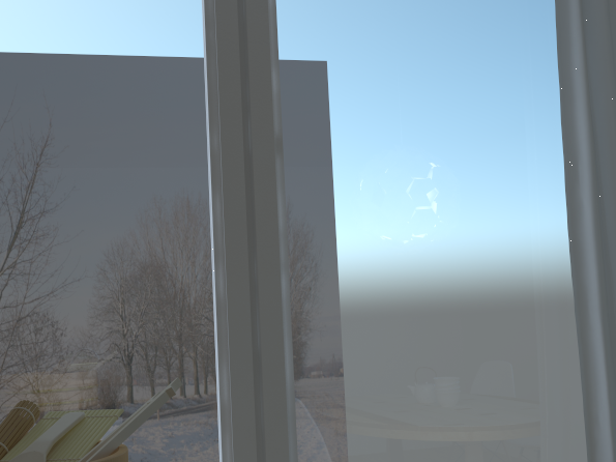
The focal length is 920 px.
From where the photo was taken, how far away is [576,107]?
274cm

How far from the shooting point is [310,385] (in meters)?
2.59

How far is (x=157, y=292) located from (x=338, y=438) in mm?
652

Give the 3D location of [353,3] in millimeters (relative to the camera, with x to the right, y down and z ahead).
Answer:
(137, -684, 2749)

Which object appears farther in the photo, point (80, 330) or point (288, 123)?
point (288, 123)

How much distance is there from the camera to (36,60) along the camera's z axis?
251 cm

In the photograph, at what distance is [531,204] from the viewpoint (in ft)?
9.23

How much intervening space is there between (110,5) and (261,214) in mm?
719

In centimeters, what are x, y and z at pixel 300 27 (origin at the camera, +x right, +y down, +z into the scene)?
(-2, -60, 270)

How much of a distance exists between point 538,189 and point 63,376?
151 cm

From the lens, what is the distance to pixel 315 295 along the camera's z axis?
2622mm

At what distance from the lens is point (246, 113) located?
266cm

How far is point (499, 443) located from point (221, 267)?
0.98m

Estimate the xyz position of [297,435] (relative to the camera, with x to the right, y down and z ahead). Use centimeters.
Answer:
(-3, 57, 257)

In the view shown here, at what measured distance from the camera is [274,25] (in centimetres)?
267

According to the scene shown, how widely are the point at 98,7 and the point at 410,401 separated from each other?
1.42 meters

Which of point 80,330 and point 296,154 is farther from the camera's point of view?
point 296,154

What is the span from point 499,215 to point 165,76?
108 centimetres

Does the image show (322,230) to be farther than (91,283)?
Yes

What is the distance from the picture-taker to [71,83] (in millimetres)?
2529

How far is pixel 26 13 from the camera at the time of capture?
2.52 meters
